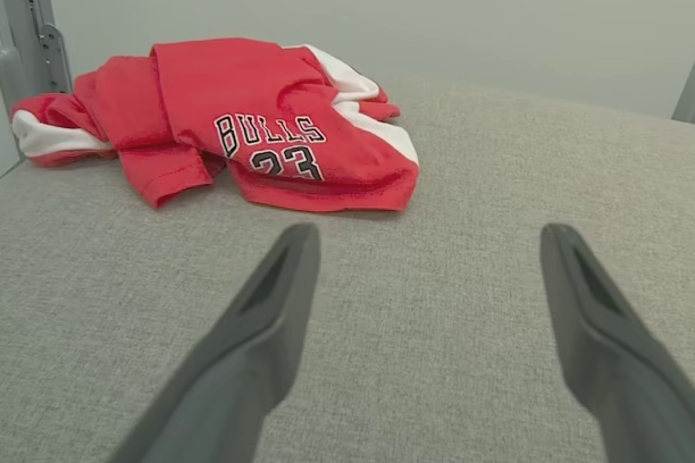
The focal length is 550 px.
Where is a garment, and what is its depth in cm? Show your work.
Pixel: (243, 104)
Opposite edges: (11, 117), (402, 128)
Size in the image = √((402 - 11)² + (128 - 117)²) = 391 px
Physical size ≈ 24.3 cm
Distance = focal length · physical size / size in the image = 550 · 24.3 / 391 = 34.2 cm
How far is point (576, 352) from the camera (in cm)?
8.2
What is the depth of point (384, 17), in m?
0.808
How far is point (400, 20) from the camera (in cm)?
80.8
